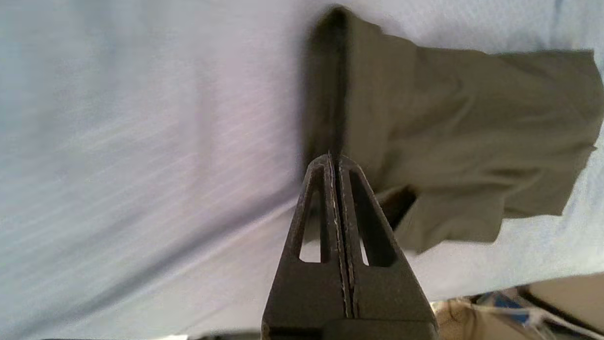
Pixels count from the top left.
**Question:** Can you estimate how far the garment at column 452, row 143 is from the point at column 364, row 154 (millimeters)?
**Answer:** Roughly 77 mm.

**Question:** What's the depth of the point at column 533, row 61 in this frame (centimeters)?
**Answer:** That's 26.0 cm.

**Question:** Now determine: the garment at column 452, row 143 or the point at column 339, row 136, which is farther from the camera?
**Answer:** The farther one is the garment at column 452, row 143.

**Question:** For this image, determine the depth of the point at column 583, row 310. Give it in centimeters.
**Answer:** Somewhere near 89.7 cm.

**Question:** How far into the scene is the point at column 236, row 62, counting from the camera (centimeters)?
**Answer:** It's roughly 18.9 cm from the lens.

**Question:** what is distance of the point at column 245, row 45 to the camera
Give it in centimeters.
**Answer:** The point at column 245, row 45 sits about 18.8 cm away.

